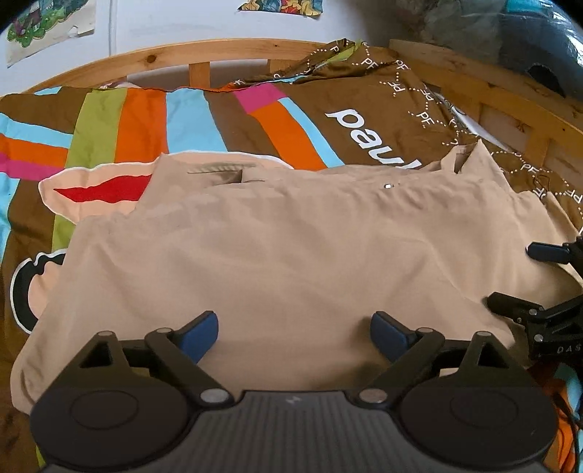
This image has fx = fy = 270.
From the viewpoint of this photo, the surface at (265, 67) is 54.0 centimeters away.
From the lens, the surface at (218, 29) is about 47.0 centimeters away.
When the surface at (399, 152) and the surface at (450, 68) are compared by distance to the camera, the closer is the surface at (399, 152).
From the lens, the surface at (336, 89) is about 49.5 centimeters away.
